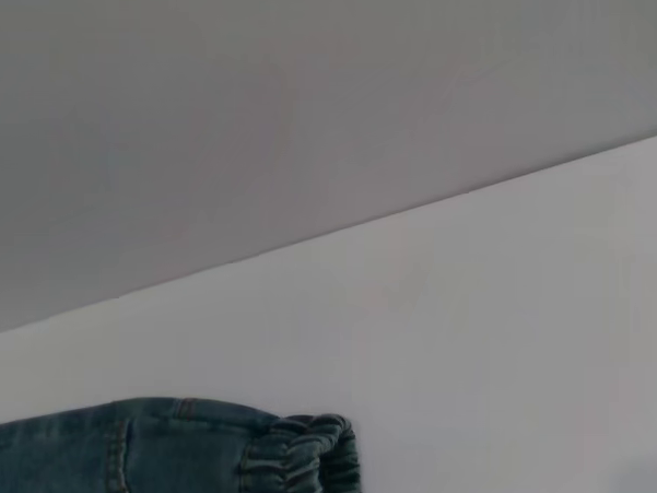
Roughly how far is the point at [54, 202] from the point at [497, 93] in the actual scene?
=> Roughly 26.3 cm
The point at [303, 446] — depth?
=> Roughly 31.5 cm
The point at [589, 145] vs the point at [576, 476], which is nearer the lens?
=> The point at [576, 476]
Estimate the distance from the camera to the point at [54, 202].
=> Roughly 38.5 cm
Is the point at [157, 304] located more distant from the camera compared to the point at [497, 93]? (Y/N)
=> Y
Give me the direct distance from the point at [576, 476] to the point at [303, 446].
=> Roughly 12.5 cm
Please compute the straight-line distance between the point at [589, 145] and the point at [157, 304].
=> Roughly 30.9 cm
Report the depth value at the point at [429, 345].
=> Roughly 37.1 cm
